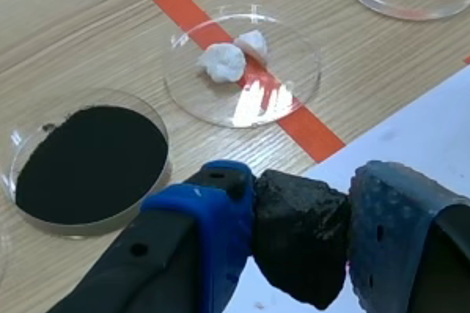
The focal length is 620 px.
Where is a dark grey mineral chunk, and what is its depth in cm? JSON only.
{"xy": [301, 216], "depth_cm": 13.9}
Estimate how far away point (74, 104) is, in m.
0.358
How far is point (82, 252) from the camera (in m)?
0.305
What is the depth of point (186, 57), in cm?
37.6
